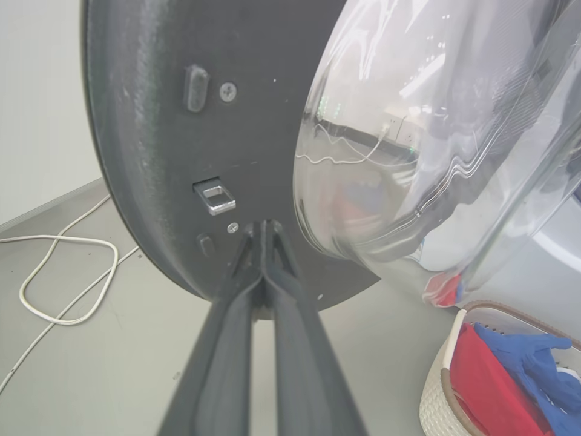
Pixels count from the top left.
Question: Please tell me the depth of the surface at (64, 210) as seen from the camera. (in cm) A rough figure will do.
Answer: about 85 centimetres

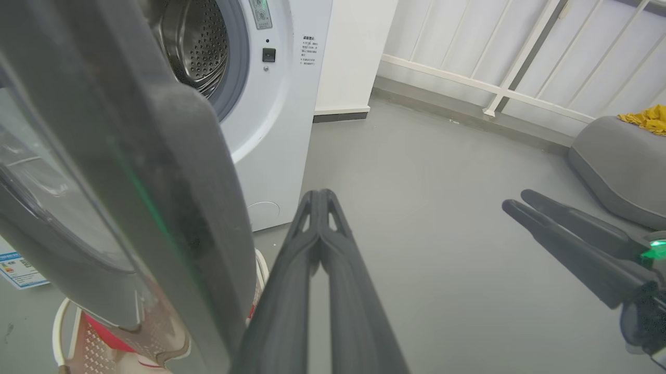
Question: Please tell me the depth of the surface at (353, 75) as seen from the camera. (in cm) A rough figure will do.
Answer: about 122 centimetres

